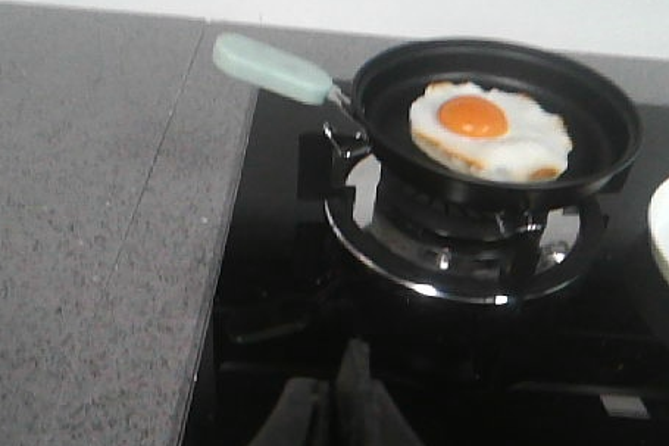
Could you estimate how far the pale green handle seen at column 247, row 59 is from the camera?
approximately 370 millimetres
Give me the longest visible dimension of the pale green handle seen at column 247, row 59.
approximately 63 millimetres
